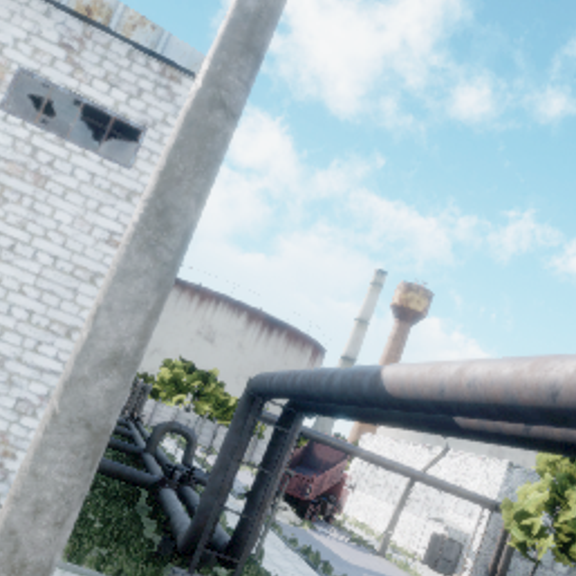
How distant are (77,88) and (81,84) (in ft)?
0.47

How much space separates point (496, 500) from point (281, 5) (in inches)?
1542

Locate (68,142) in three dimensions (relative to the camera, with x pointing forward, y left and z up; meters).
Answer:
(16.30, 4.68, 3.03)

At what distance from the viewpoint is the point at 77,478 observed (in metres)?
4.08

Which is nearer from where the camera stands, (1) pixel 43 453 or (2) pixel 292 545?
(1) pixel 43 453

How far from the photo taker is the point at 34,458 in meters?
4.07

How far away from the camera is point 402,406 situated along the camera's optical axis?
8.06 metres

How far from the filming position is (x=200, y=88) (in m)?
4.61

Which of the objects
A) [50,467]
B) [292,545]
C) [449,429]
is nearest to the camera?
[50,467]

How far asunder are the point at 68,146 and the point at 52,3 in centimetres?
307

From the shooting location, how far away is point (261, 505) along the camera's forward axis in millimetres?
16021

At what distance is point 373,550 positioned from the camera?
4261 centimetres

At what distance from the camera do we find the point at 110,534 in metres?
19.5

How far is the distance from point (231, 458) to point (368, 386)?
7.97 meters

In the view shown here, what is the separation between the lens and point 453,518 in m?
45.1

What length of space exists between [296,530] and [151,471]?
1243 cm

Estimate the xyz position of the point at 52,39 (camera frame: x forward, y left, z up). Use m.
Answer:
(16.52, 5.00, 5.24)

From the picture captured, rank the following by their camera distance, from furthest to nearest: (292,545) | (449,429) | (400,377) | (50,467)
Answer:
1. (292,545)
2. (449,429)
3. (400,377)
4. (50,467)

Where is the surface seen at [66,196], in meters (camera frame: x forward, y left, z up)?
(16.13, 4.71, 1.87)

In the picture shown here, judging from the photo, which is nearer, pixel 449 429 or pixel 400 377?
pixel 400 377

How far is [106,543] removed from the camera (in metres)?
17.8

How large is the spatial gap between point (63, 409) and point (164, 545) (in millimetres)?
16240
